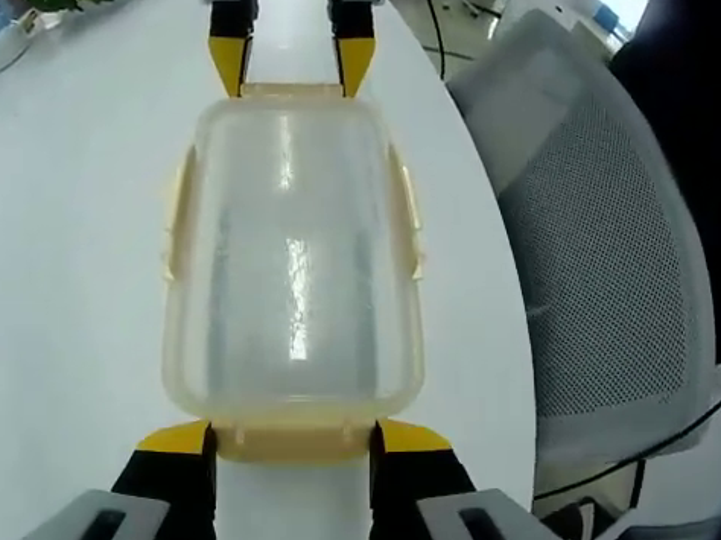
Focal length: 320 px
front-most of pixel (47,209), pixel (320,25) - Pixel (47,209).
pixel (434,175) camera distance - 11.5 inches.
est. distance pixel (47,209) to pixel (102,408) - 8.0 inches.
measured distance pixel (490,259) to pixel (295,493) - 9.5 inches.
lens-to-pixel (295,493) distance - 6.8 inches.
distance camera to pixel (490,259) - 10.7 inches.
